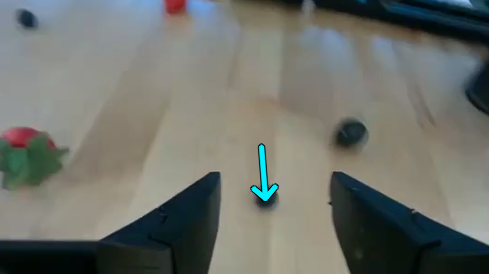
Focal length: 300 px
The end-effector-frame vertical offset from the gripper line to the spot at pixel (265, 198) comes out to 5.4 cm down.
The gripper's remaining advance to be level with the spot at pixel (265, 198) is 7.9 cm.
